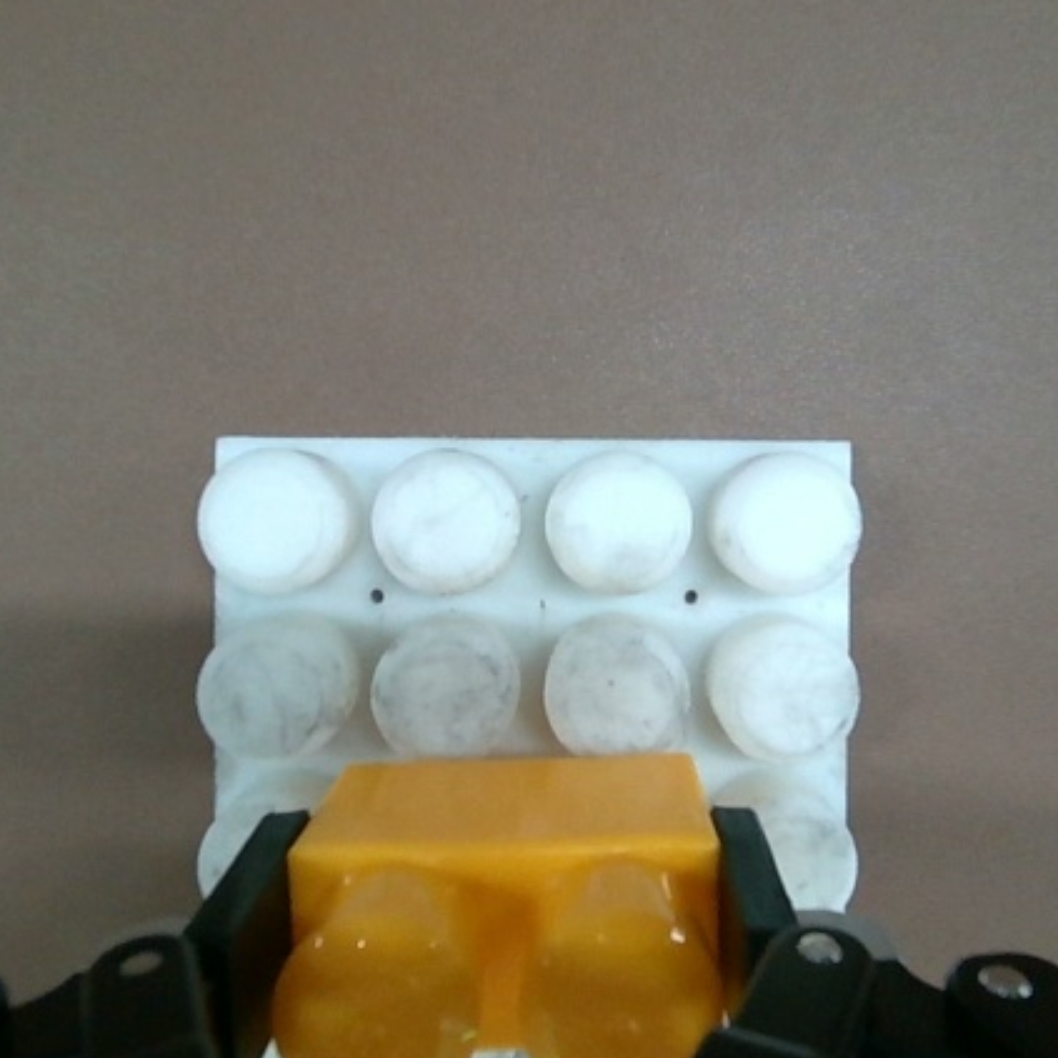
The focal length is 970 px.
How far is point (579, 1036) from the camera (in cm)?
12.0
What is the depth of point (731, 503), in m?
0.182
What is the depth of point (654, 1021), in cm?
12.0
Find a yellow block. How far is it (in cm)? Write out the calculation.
Location: (491, 901)
Opposite edges: (296, 915), (714, 915)
Span in pixels = 714 − 296 = 418 px
True span ≈ 5.8 cm
Distance = focal length × true span / span in pixels = 970 × 5.8 / 418 = 13.5 cm
